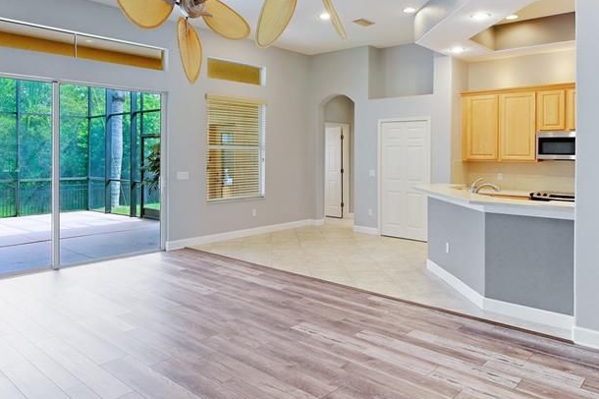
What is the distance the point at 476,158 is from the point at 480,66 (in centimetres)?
147

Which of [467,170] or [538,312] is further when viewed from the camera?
[467,170]

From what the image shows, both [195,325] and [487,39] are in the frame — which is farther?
[487,39]

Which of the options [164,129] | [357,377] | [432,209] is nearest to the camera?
[357,377]

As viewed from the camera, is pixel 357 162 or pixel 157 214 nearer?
pixel 157 214

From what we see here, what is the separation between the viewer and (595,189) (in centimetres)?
345

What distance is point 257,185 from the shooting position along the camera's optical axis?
8.18 meters

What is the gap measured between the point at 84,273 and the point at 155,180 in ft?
5.86

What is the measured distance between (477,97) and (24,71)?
617cm

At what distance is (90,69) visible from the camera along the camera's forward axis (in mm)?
5633

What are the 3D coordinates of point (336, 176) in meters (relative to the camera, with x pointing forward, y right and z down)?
(10.24, 0.81, -0.55)

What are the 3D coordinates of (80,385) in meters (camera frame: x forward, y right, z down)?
(2.87, -1.32, 1.10)

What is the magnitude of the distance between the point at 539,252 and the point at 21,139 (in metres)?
5.54

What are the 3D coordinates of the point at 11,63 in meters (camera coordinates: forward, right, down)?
(4.96, -3.22, -1.53)

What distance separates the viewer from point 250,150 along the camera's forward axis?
8.00 m

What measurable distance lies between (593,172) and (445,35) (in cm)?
289

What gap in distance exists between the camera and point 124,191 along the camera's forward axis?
6.42 meters

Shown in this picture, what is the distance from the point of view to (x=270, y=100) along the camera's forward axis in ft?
26.7

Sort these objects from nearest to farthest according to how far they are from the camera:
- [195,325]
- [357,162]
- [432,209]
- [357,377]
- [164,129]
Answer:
[357,377] < [195,325] < [432,209] < [164,129] < [357,162]

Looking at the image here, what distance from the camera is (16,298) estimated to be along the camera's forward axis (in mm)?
4489

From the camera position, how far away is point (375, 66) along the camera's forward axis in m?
8.27

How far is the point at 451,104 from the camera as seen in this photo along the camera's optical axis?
23.3 feet

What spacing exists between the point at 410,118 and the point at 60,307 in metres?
5.75
